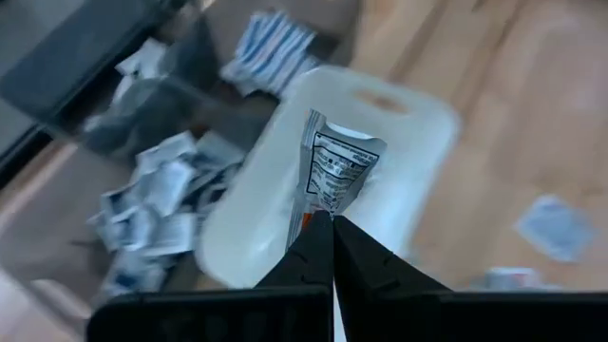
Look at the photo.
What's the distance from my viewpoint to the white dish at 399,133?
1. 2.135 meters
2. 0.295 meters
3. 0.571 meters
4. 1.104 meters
2. 0.295 meters
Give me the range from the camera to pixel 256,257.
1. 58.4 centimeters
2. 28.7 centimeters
2. 28.7 centimeters
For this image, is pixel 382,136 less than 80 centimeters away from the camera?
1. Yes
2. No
1. Yes
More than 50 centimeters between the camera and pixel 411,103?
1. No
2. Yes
1. No
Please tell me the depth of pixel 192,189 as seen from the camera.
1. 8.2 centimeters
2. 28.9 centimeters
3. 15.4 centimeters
2. 28.9 centimeters
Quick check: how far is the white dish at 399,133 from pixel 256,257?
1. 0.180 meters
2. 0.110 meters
1. 0.180 meters
